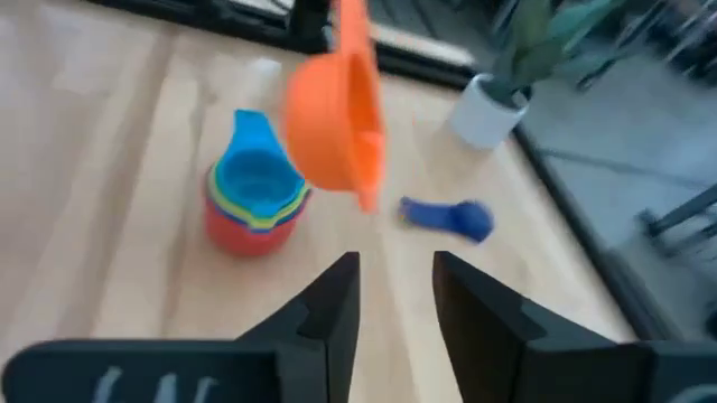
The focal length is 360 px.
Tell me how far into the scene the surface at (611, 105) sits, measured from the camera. 339.6 cm
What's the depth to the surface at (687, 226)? 231.4 cm
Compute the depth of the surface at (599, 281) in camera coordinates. 46.2 cm
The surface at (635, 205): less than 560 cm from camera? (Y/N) Y
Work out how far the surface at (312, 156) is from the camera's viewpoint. 12.8 cm
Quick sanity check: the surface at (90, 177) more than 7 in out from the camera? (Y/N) Y
